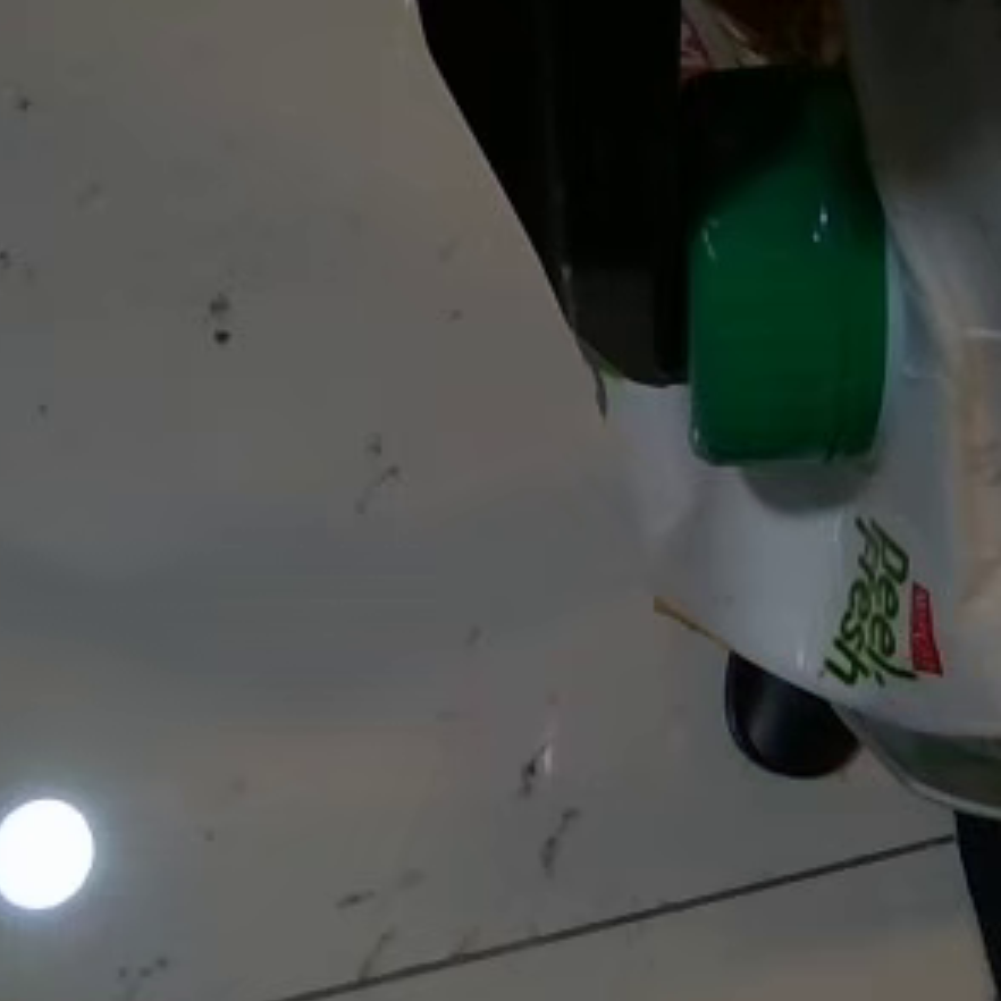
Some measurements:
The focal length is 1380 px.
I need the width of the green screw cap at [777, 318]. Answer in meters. 0.012 meters.
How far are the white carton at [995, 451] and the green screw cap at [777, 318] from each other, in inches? 0.6 inches.
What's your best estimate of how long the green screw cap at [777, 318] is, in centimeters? 2.5 centimeters.
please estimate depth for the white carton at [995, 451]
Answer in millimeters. 85 millimeters.
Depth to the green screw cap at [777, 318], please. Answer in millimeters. 84 millimeters.
